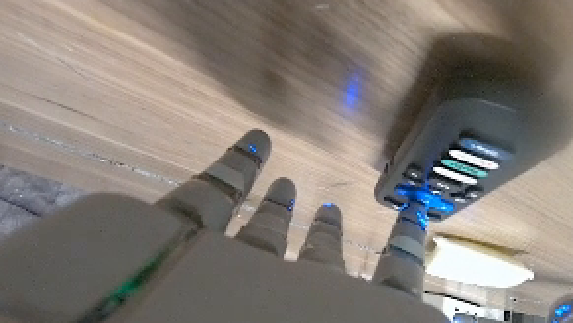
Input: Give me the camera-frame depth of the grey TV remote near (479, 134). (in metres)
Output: Roughly 0.121 metres.
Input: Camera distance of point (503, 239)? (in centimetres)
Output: That's 31.5 centimetres.
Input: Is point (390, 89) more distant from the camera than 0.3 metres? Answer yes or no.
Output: No.
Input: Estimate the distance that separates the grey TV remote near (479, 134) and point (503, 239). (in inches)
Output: Close to 9.1 inches.
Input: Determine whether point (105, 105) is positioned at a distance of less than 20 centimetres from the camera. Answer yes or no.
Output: No.
